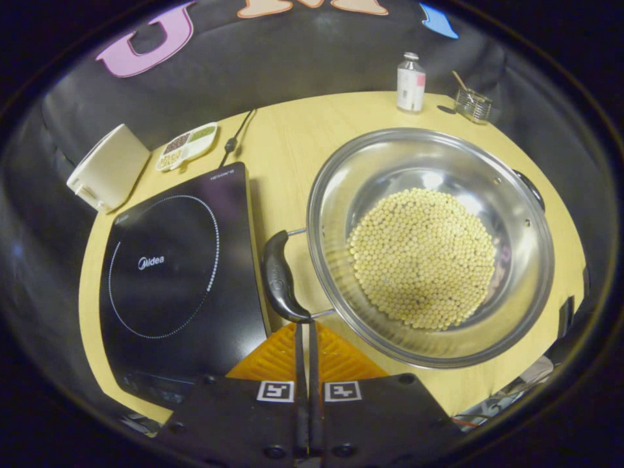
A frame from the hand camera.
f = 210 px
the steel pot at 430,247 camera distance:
209 millimeters
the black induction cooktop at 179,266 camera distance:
177 millimeters
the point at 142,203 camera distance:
230 millimeters
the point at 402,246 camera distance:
216 millimeters
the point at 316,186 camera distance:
185 millimeters
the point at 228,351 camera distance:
136 millimeters
